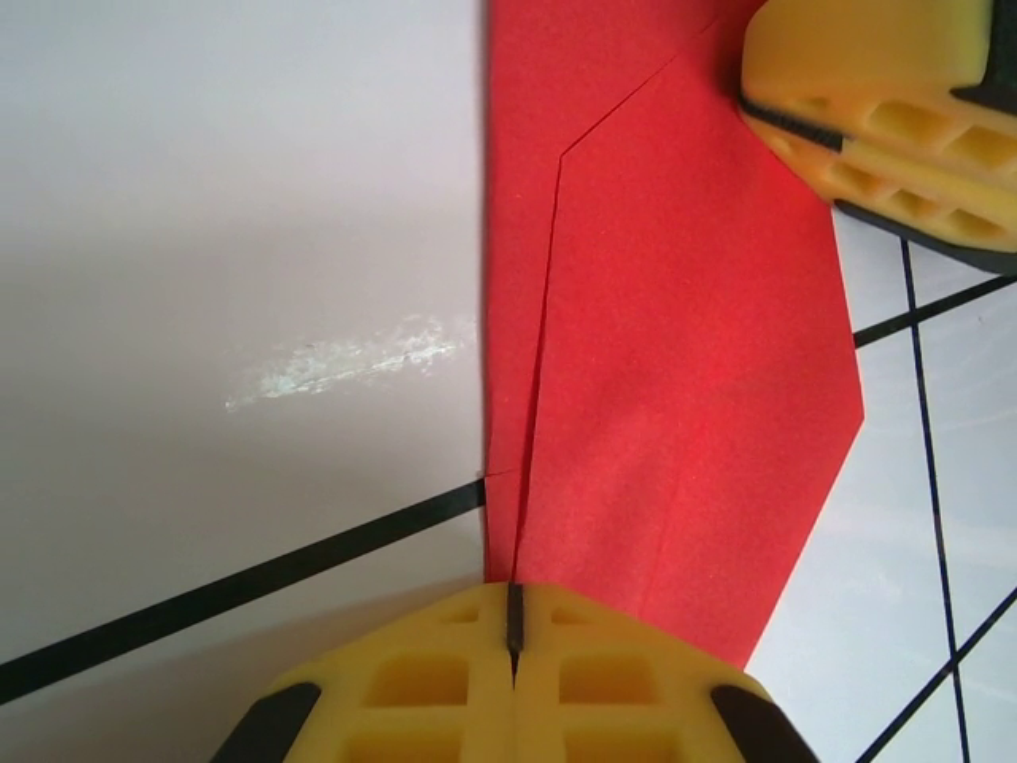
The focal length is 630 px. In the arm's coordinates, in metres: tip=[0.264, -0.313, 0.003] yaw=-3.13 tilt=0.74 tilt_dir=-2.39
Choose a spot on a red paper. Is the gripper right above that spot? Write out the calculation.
Red paper: at (676, 398)
Spot straight below the gripper: (504, 608)
Offset right in the image ≈ 0.035 m
Offset up in the image ≈ 0.032 m
Image right, in the arm's axes = (cos(yaw), sin(yaw)) = (cos(-3.13), sin(-3.13)) = (-1.000, -0.012)
Image up, in the arm's axes = (-sin(yaw), cos(yaw)) = (0.012, -1.000)
Move = offset right × image right + offset up × image up = 0.035 × (-1.000, -0.012) + 0.032 × (0.012, -1.000) = (-0.035, -0.032) m
Goal = tip + move = (0.264, -0.313) + (-0.035, -0.032) = (0.229, -0.345) m
Distance to move = √((-0.035)² + (-0.032)²) = 0.047 m
Lined up (within 0.02 m)? 0.047 ≥ 0.02, so no
